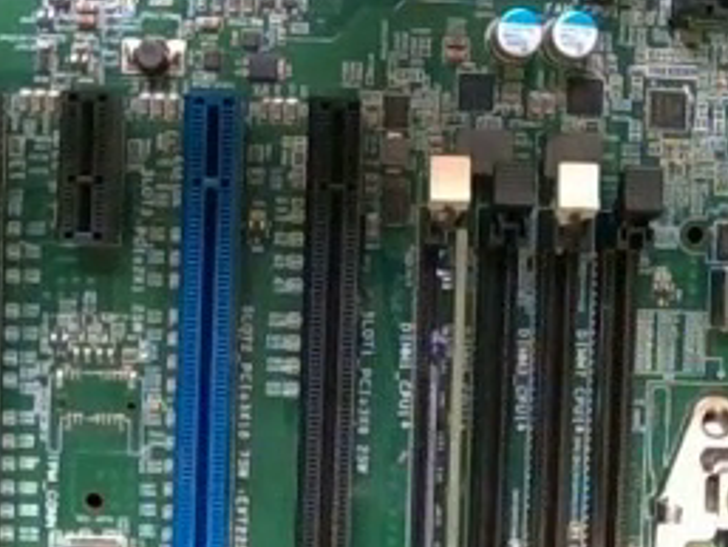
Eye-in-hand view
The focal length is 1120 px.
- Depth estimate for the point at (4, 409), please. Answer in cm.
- Roughly 19.2 centimeters from the viewpoint.
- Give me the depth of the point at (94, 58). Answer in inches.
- About 7.5 inches from the camera.
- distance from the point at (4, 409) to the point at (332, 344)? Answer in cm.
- Roughly 5.8 centimeters.
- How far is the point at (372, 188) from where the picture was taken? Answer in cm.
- It's roughly 19.2 centimeters from the lens.
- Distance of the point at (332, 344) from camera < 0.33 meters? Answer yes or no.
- Yes.
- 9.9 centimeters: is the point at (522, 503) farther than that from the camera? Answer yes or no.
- Yes.
